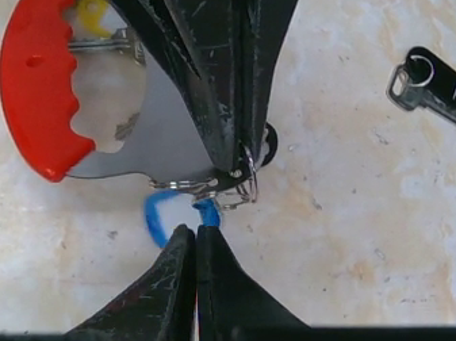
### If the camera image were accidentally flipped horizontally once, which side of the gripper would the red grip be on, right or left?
right

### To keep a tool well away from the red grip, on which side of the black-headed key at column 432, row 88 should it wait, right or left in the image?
right

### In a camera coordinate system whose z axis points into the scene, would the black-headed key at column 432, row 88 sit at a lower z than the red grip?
no

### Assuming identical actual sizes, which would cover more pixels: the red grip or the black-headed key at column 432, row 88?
the red grip

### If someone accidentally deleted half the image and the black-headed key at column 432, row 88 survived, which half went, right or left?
left

